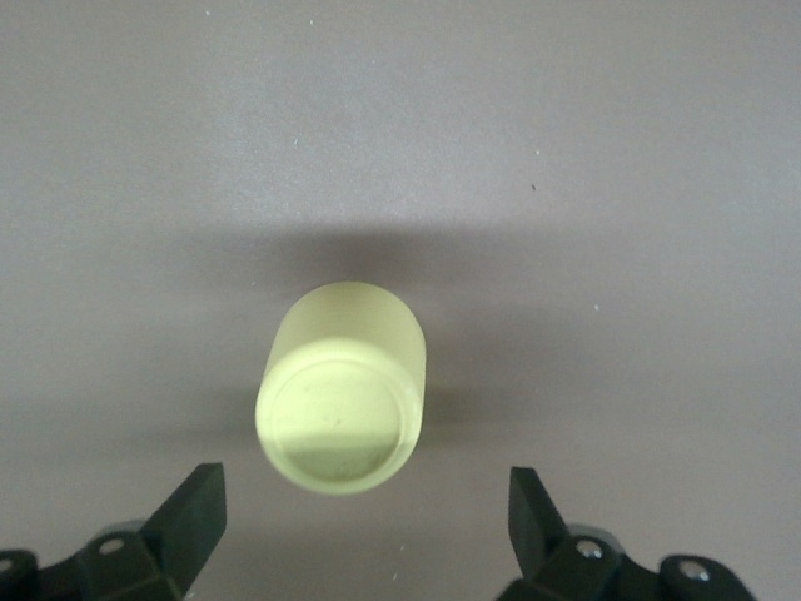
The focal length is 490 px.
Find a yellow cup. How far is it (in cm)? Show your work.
Pixel: (341, 395)
Endpoints: (267, 369), (421, 407)
Apparent size = √((421 − 267)² + (407 − 369)²) = 159 px
Actual size ≈ 5.4 cm
Distance from the camera = focal length × actual size ÷ apparent size = 490 × 5.4 ÷ 159 = 16.6 cm
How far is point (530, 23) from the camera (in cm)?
22.5
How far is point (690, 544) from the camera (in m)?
0.276
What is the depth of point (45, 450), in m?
0.243
